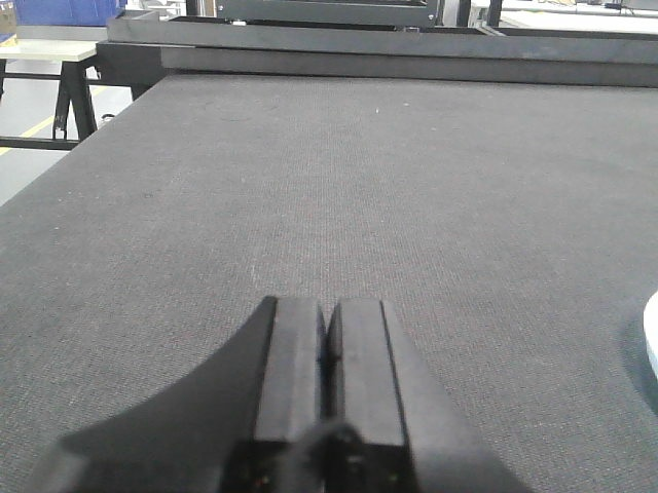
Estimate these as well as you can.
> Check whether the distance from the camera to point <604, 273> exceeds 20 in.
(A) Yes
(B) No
B
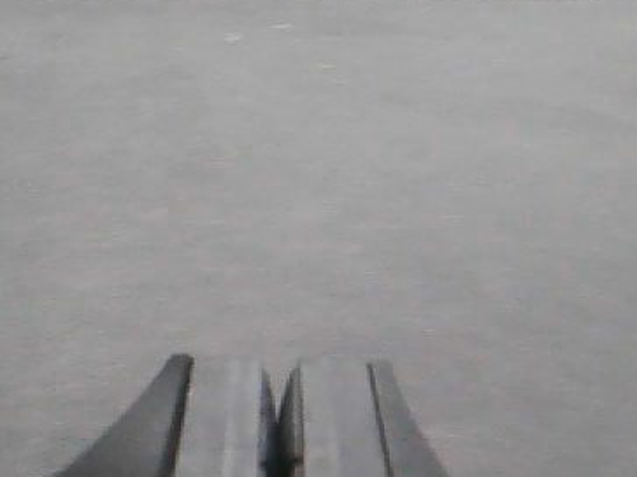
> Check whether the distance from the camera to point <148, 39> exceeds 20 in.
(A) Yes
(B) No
A
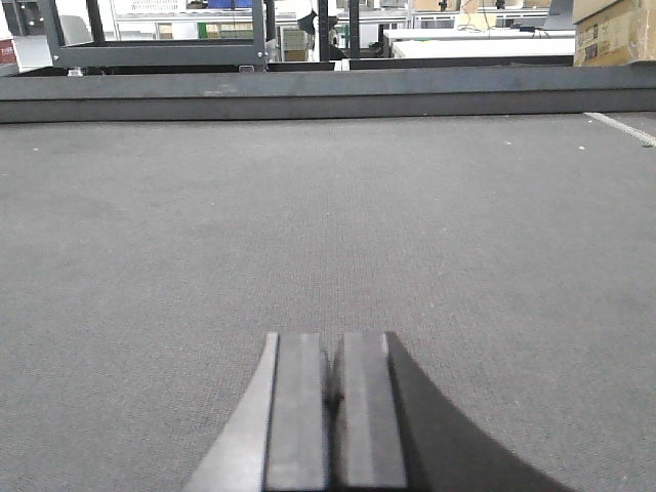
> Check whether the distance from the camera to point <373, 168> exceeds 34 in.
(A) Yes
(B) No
B
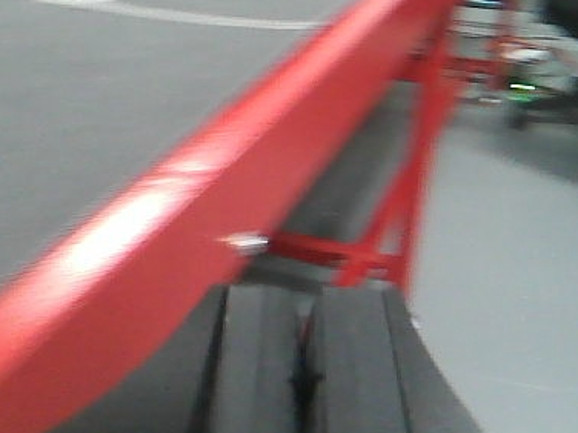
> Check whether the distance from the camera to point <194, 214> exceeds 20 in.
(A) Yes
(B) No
B
